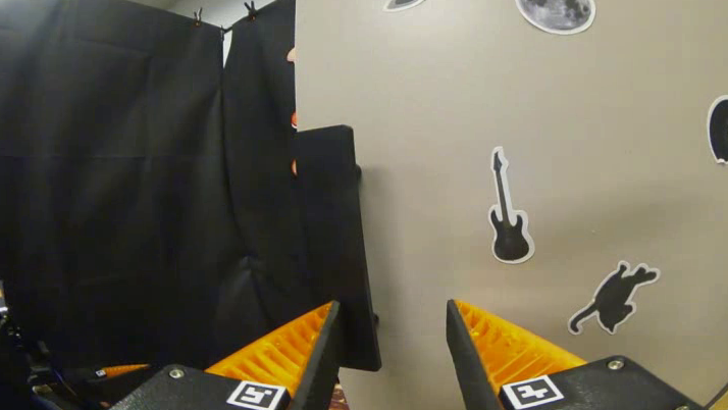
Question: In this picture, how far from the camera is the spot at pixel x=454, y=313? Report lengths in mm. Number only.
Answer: 136

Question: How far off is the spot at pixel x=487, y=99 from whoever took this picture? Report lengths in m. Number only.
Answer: 0.139

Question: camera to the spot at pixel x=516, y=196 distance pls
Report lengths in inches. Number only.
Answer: 5.5

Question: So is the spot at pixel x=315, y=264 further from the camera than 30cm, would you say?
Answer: No.

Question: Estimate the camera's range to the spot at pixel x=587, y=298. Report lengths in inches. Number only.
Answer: 4.9

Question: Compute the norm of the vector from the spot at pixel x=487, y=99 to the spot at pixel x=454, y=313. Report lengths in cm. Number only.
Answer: 11.4

